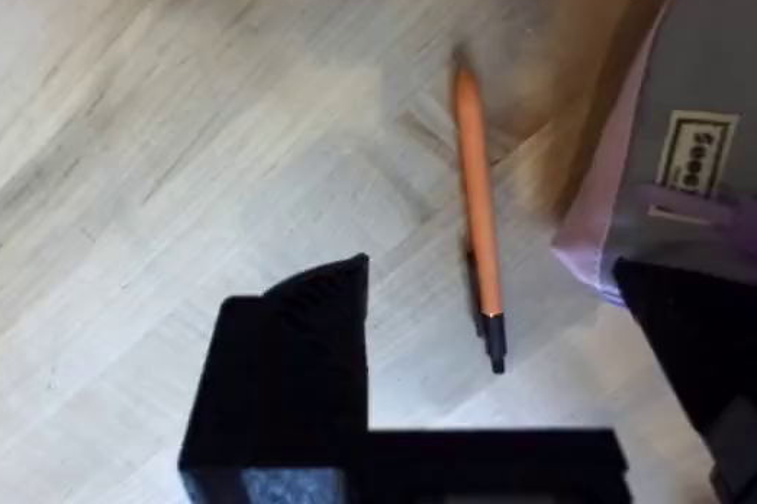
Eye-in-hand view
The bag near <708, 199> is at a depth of 19 centimetres.
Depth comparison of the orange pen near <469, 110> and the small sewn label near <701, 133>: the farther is the orange pen.
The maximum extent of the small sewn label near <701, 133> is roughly 3 centimetres.
